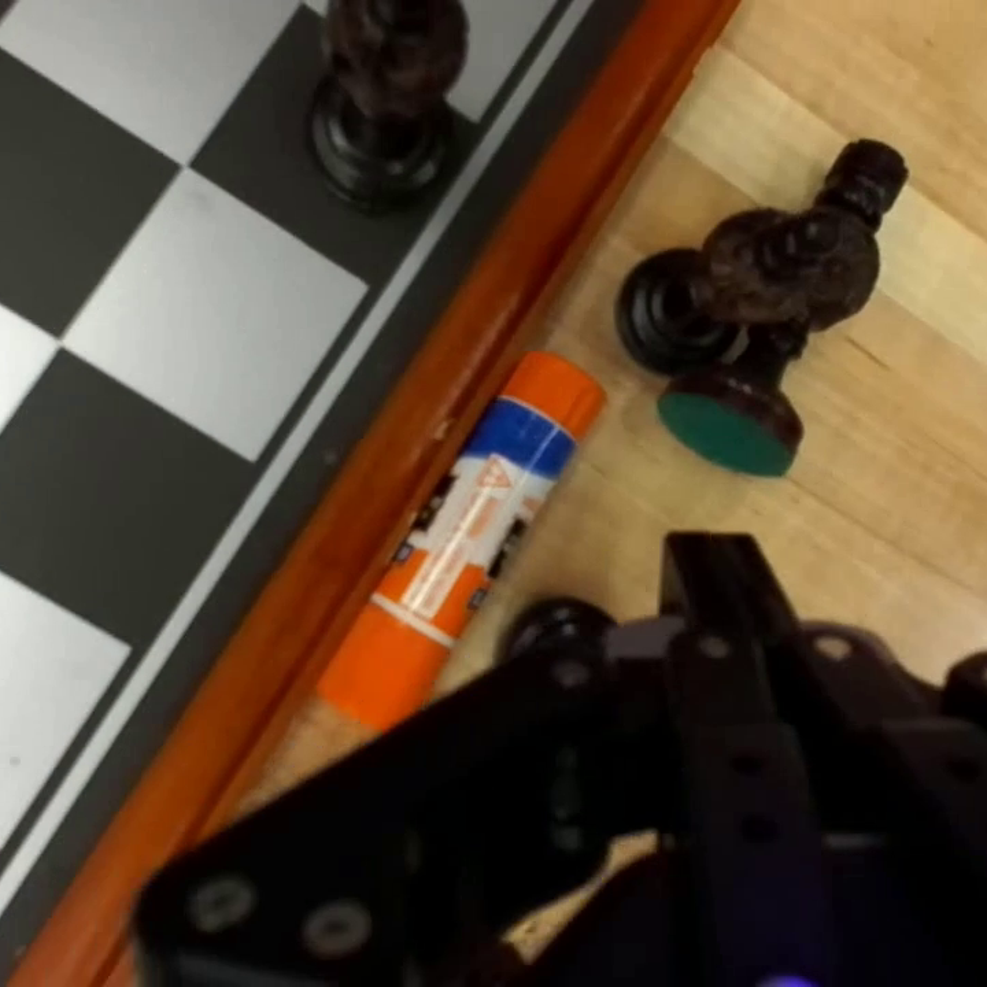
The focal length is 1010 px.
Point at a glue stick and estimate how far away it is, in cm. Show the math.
Location: (490, 495)
Opposite edges: (355, 719), (568, 362)
Apparent size = √((568 − 355)² + (719 − 362)²) = 416 px
Physical size ≈ 8.1 cm
Depth = focal length × physical size / apparent size = 1010 × 8.1 / 416 = 19.7 cm
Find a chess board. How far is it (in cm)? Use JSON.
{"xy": [45, 324], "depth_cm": 18.0}
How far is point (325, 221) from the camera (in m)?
0.192
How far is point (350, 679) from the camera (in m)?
0.192
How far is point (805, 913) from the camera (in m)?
0.075
